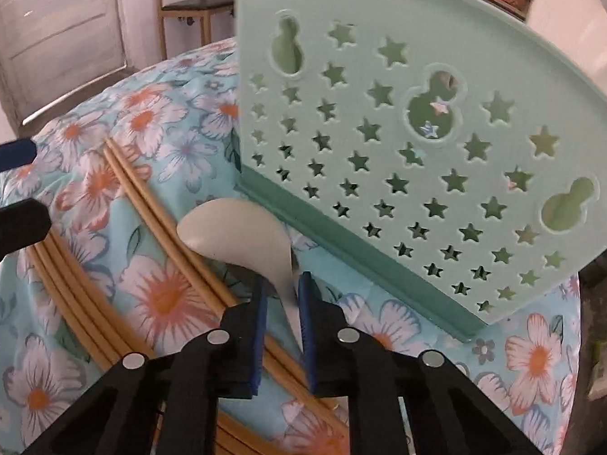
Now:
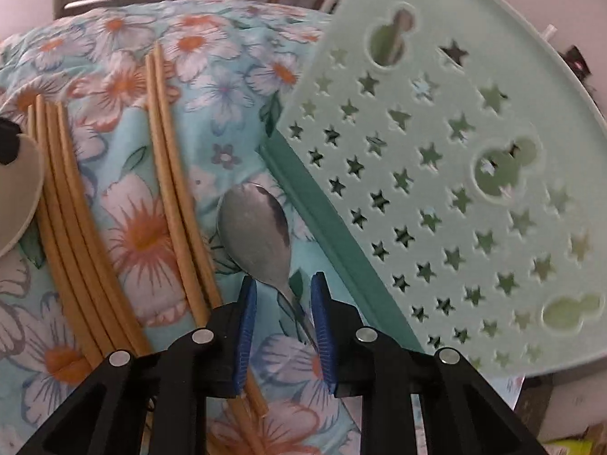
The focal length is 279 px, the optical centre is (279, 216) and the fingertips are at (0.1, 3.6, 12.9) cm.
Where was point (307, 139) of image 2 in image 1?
[269, 162]
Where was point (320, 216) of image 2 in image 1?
[312, 222]
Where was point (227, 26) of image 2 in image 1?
[167, 91]
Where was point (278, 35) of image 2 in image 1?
[215, 77]
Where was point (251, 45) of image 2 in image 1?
[194, 98]
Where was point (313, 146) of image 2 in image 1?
[277, 165]
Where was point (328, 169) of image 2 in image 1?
[298, 180]
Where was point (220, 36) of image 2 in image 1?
[164, 102]
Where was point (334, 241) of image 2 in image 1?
[333, 238]
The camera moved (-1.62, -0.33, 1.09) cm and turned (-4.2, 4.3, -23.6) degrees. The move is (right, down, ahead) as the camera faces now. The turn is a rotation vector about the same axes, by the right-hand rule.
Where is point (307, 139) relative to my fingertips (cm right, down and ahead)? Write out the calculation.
In image 1: (269, 162)
Lens distortion: small
Without the rotation = (269, 162) rotated by (4.2, -4.3, 23.6) degrees = (275, 137)
Parallax in x = 275 - 307 = -32 px
Pixels from centre = 275 - 279 = -4 px
Depth = (focal length · move right - pixels from centre · move ahead) / parallax = (279 · (-1.62) - (-4) · 1.09) / (-32) = (-451.98 - (-4.36)) / (-32) = -447.62 / (-32) = 14.0 cm
Right of the camera = (x - centre x) · depth / focal length = (307 - 279) · 14.0 / 279 = 1.4 cm
Down from the camera = (y - centre y) · depth / focal length = (139 - 216) · 14.0 / 279 = -3.9 cm
From the fingertips = (right, down, depth) - fingertips = (1.4, -3.9, 14.0) - (0.1, 3.6, 12.9) = (1.3, -7.5, 1.1) cm
Would closing now pinch that exact spot? no
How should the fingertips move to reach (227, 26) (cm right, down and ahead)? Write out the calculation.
In image 1: (167, 91)
Lens distortion: too large to triangulate
Depth ≈ 19.3 cm
Right of the camera ≈ -4.4 cm
Down from the camera ≈ -16.1 cm
From the fingertips = (right, down, depth) - fingertips = (-4.4, -16.1, 19.3) - (0.1, 3.6, 12.9) = (-4.5, -19.7, 6.4) cm
Would closing now pinch that exact spot? no
